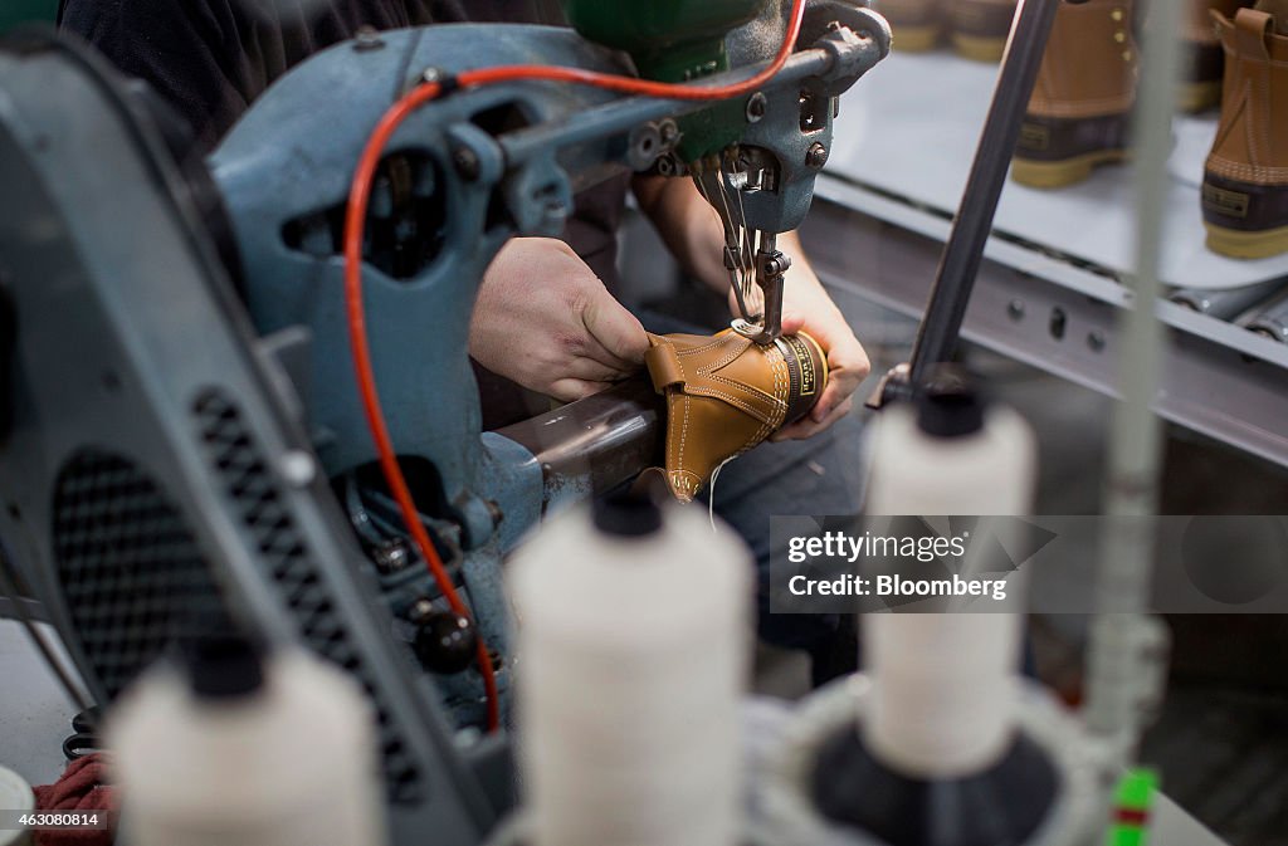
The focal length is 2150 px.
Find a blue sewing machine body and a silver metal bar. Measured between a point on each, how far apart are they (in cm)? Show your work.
Blue sewing machine body: at (457, 240), depth ≈ 123.0 cm
Silver metal bar: at (595, 440), depth ≈ 149.7 cm
Offset across the image ≈ 13.9 cm
Depth offset = 149.7 − 123.0 = 26.7 cm
Straight-line distance = √(offset across the image² + depth offset²) = √(13.9² + 26.7²) = 30.1 cm
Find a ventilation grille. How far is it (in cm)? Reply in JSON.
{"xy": [293, 566], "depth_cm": 104.3}
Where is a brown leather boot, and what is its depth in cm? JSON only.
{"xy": [728, 397], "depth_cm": 155.9}
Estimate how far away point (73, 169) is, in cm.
104.7
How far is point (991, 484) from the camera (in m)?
0.928
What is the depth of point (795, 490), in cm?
193.2
